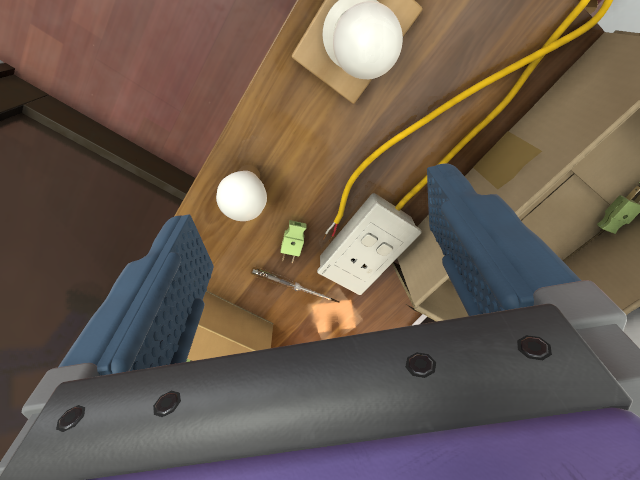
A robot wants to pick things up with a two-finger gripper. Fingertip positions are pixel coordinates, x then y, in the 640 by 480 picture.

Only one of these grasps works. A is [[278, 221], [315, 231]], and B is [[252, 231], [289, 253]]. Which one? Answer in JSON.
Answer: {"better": "A", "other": "slips"}

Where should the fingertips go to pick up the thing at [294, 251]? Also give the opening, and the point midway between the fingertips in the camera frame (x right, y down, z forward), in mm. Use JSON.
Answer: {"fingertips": [[275, 232], [312, 238]], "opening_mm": 48, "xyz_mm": [-33, -6, 465]}

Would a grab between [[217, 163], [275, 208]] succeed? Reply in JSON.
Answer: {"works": true}

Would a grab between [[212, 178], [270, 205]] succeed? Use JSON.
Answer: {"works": true}

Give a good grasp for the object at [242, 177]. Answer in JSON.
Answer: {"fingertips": [[209, 178], [276, 201]]}

